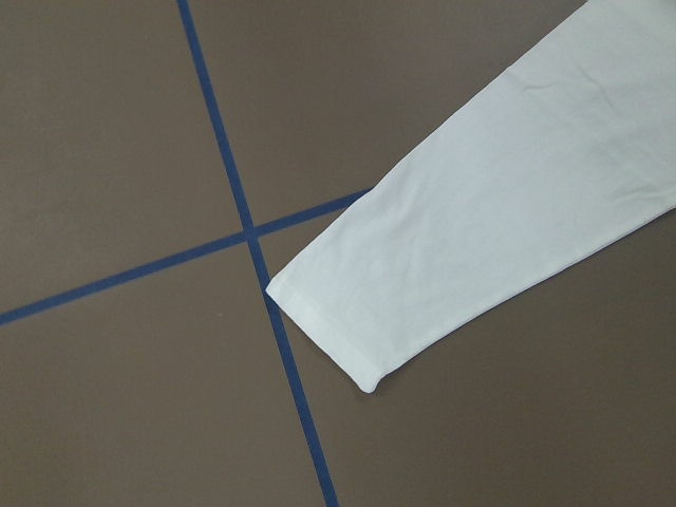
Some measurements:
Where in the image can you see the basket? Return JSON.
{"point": null}
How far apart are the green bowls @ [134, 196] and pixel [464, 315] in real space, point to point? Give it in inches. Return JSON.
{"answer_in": null}
Give a pixel on the sleeve, and its distance along the optical axis in inches. Return JSON.
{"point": [507, 201], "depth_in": 17.1}
Depth to pixel [210, 211], please. Give it in inches. Return JSON.
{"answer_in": 17.6}
What depth would a depth sensor at the camera report for pixel [126, 405]? Give it in inches. Return JSON.
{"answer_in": 16.8}
